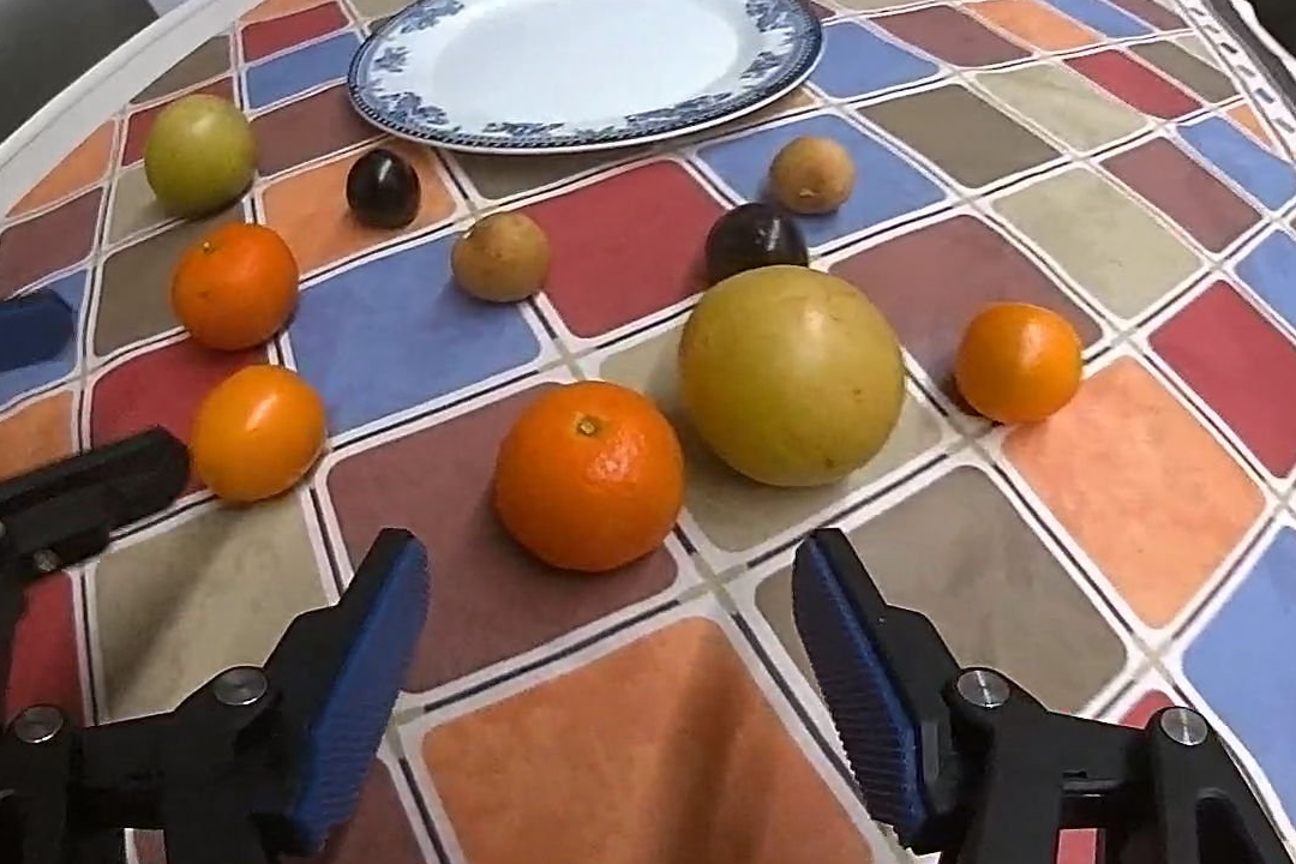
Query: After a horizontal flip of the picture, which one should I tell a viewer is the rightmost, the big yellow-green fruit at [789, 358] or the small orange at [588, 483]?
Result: The small orange.
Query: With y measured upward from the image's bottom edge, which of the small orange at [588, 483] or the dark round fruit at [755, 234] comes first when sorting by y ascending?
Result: The small orange.
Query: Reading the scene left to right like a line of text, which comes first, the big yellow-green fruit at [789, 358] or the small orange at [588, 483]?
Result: The small orange.
